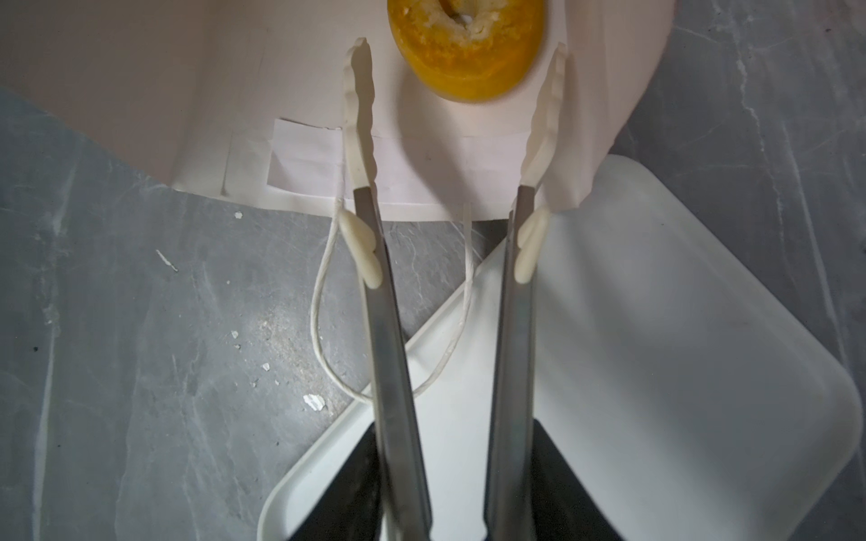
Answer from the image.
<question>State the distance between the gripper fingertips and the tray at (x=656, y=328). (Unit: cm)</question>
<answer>~15.6 cm</answer>
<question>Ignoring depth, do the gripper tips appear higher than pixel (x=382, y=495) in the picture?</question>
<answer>yes</answer>
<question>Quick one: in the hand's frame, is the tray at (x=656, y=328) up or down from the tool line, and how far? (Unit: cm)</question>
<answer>down: 3.1 cm</answer>
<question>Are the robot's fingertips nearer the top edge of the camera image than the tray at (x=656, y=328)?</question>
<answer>no</answer>
